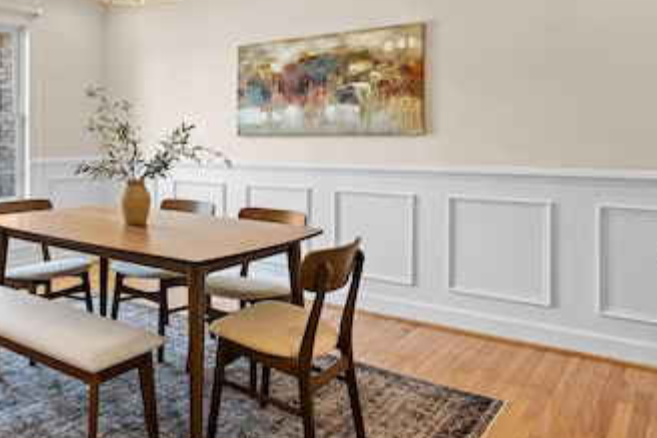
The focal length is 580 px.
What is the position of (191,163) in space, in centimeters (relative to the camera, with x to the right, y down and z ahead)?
(-122, -49, 497)

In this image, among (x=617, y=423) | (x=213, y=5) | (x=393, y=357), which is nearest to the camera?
(x=617, y=423)

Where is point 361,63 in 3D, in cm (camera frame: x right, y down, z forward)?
(22, -112, 416)

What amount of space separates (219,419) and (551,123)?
2.53 m

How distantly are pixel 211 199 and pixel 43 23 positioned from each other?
2.20 m

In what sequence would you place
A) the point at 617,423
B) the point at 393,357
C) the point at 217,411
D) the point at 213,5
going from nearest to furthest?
the point at 217,411
the point at 617,423
the point at 393,357
the point at 213,5

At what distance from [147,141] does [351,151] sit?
2059 mm

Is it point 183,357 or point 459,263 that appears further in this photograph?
point 459,263

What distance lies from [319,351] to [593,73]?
2378mm

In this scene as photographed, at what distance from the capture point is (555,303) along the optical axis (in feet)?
12.4

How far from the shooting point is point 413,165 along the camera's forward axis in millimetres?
4109

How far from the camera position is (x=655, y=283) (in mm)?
3568

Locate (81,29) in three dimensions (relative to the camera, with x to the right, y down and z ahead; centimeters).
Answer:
(-234, -180, 501)

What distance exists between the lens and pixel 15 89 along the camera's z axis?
181 inches

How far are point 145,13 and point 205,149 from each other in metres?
1.47

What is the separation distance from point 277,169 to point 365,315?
4.10 feet

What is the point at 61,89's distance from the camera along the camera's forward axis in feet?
16.0

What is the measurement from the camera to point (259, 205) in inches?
183

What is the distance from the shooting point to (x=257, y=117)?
4.60 m

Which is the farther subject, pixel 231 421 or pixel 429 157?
pixel 429 157

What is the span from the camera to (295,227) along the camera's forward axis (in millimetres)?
3028

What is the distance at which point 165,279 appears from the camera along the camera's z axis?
10.8 feet

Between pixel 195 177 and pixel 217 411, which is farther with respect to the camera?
pixel 195 177
